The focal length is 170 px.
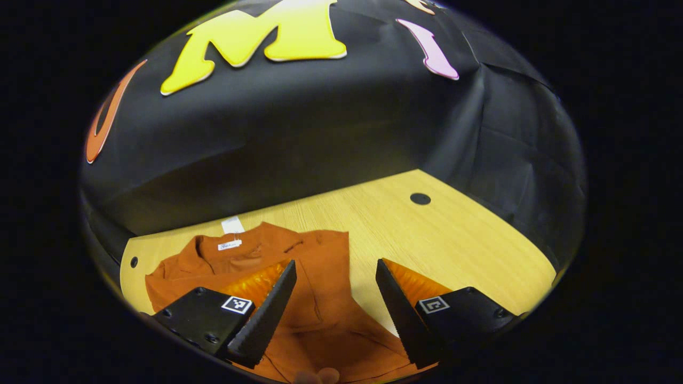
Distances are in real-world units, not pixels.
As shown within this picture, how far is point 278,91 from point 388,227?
1.221 ft

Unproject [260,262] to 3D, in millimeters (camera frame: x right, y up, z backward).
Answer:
(-139, -130, -251)

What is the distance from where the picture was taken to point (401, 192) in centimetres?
44.9

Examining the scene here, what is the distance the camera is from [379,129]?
0.380 meters

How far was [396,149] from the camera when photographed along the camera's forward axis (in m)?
0.444

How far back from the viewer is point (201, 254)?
0.804 feet

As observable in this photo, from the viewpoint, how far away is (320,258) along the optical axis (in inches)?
10.52

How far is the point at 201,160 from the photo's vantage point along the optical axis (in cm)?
25.6

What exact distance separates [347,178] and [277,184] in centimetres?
17.7

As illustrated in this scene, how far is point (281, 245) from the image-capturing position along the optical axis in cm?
28.7

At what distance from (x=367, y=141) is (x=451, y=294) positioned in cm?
38.5

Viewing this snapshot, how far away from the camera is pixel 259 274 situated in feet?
0.351

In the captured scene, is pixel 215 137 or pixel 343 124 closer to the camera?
pixel 215 137

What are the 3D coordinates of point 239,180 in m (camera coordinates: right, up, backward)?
(-0.219, 0.041, -0.325)

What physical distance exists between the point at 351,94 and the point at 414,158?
306mm

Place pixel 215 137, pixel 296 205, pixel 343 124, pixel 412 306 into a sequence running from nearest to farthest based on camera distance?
pixel 412 306, pixel 215 137, pixel 343 124, pixel 296 205

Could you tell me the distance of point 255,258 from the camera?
10.19 inches

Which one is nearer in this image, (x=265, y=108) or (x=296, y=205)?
(x=265, y=108)

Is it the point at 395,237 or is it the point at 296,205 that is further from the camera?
the point at 296,205

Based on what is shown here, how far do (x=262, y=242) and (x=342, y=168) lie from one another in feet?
0.863

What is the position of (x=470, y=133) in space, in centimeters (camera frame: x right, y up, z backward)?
(49.3, 27.0, -46.4)

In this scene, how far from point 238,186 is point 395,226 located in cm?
35.4

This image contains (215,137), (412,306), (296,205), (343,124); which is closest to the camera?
(412,306)
